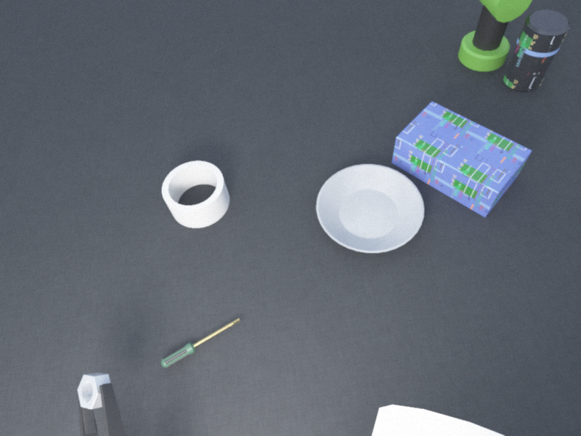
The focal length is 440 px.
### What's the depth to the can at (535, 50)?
approx. 71.8 centimetres

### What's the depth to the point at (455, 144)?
approx. 65.8 centimetres

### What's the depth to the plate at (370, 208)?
approx. 68.0 centimetres

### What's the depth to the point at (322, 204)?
approx. 67.2 centimetres

